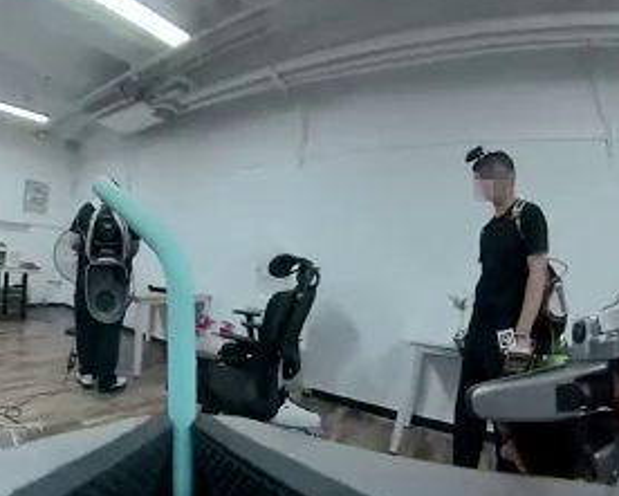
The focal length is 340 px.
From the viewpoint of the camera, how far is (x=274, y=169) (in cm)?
339.5

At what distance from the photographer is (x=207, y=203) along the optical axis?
3.676 meters

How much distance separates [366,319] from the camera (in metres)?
2.933

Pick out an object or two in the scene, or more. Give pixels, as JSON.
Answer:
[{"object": "straw", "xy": [180, 333]}]

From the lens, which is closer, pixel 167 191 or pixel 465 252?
pixel 465 252

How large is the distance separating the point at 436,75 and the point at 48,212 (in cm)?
568.9

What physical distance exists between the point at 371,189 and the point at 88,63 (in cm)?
360.8

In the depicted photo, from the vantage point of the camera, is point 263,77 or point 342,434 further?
point 263,77

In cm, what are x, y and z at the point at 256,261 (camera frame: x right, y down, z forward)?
(-51.1, 13.4, 336.9)

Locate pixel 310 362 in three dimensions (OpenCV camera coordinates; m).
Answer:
(0.044, 1.030, 3.077)

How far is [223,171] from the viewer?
3.641 m

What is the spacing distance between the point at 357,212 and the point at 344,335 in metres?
1.057

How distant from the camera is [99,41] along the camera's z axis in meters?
2.845

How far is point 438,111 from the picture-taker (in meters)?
2.867

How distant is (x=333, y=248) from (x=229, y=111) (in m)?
1.992

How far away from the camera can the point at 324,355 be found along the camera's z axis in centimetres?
304.2

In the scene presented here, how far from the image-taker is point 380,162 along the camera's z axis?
9.899 ft

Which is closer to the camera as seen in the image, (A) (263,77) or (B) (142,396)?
(B) (142,396)
